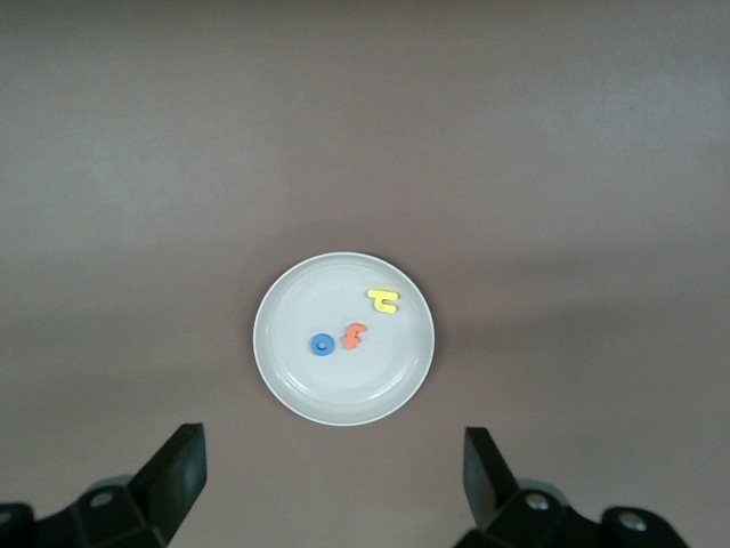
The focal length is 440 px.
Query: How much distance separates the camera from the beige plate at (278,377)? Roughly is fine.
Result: 20 in
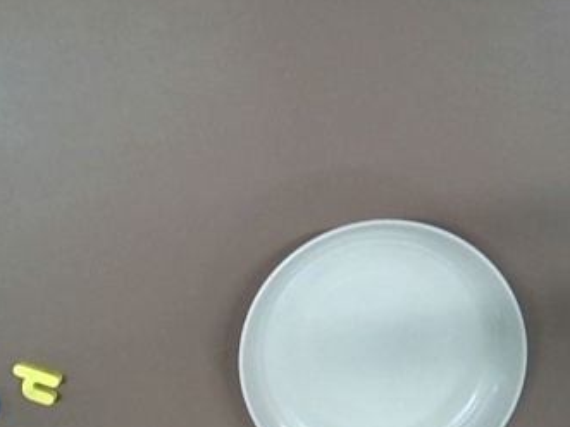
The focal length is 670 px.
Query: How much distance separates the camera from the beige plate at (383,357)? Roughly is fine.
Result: 18 in
